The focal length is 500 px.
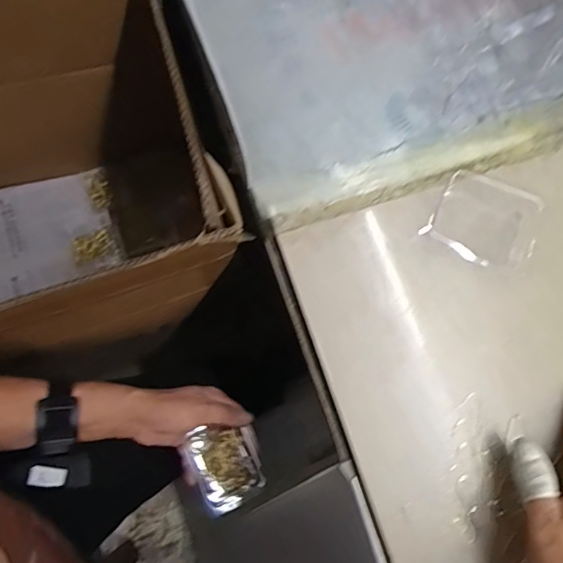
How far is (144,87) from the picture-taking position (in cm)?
68.1

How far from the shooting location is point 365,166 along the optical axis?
0.42 metres

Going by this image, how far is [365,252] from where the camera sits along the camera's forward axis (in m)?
0.40

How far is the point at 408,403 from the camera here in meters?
0.37

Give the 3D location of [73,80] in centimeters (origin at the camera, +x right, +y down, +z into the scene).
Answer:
(-26.7, -25.9, 63.7)

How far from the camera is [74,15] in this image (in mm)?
531

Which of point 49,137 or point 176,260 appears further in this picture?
point 49,137

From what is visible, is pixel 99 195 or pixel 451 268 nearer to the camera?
pixel 451 268

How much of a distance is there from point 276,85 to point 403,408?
289 mm

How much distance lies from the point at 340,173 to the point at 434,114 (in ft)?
0.33

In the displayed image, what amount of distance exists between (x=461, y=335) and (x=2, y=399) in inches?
15.41

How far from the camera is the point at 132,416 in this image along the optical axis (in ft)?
1.57

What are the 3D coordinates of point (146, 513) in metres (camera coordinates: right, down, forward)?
(-0.274, 0.470, 1.006)

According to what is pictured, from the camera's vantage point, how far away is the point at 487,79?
436 mm

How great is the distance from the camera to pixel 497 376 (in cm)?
37.6

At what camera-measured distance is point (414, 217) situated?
1.325 feet

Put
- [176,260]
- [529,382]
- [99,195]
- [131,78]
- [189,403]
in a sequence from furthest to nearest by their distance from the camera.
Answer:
[99,195] > [131,78] > [189,403] > [176,260] > [529,382]

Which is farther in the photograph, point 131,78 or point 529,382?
point 131,78

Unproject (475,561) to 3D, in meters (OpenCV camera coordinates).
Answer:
(0.133, 0.193, 0.341)

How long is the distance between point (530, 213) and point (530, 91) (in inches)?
4.46

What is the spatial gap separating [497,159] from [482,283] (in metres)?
0.11

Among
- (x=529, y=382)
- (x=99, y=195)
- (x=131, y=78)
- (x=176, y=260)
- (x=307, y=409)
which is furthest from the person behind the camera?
(x=307, y=409)

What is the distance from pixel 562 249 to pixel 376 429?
0.694 feet
